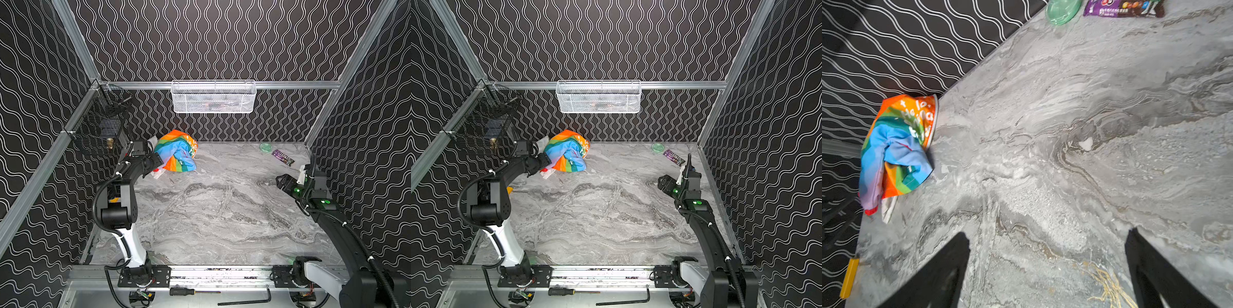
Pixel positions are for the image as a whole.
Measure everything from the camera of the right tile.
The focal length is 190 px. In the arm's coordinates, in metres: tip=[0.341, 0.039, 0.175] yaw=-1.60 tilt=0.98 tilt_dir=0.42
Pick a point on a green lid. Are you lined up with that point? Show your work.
Green lid: pixel (1062, 4)
Spot straight below the gripper: (1119, 225)
Gap right in the image ≈ -0.043 m
Gap up in the image ≈ 0.354 m
Image right, in the arm's axes = (cos(yaw), sin(yaw)) = (cos(-1.60), sin(-1.60)) = (-0.029, -1.000)
Image up, in the arm's axes = (-sin(yaw), cos(yaw)) = (1.000, -0.029)
Move = gap right × image right + gap up × image up = -0.043 × (-0.029, -1.000) + 0.354 × (1.000, -0.029) = (0.355, 0.033) m
New position = tip + move = (0.341, 0.039) + (0.355, 0.033) = (0.696, 0.072) m
Length of the move = √(0.355² + 0.033²) = 0.357 m
Lined up (within 0.02 m)? 0.357 ≥ 0.02, so no
